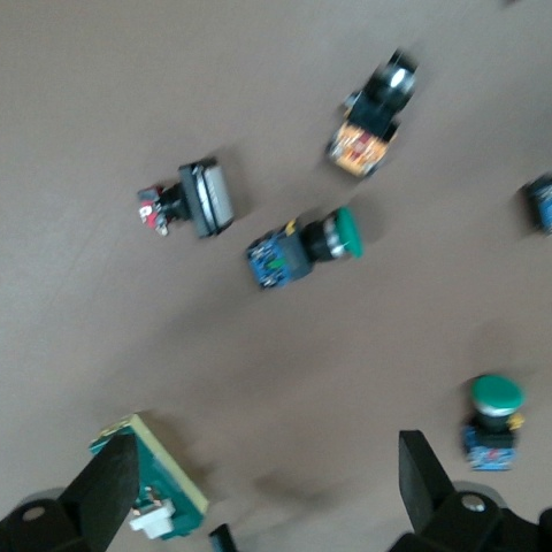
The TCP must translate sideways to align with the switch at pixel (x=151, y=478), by 12 centimetres to the left.
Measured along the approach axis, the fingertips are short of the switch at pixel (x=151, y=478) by 21 centimetres.
